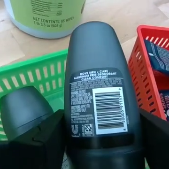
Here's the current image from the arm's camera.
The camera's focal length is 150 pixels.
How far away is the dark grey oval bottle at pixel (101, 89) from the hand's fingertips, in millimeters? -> Looks like 32 mm.
